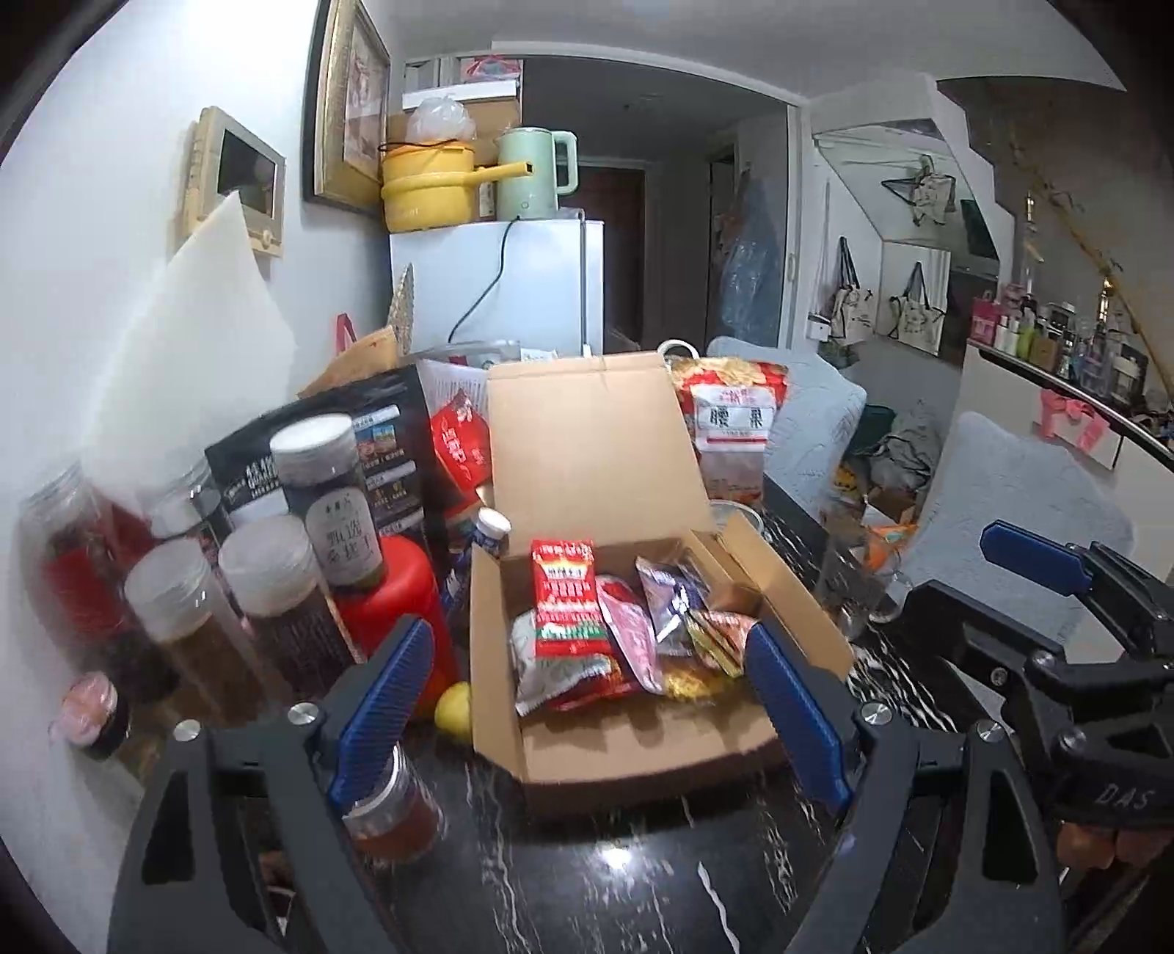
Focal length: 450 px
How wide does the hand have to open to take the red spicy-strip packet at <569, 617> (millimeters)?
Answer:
about 51 mm
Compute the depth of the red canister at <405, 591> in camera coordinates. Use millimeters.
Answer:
about 308 mm
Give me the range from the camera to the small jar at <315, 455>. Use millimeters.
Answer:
about 232 mm
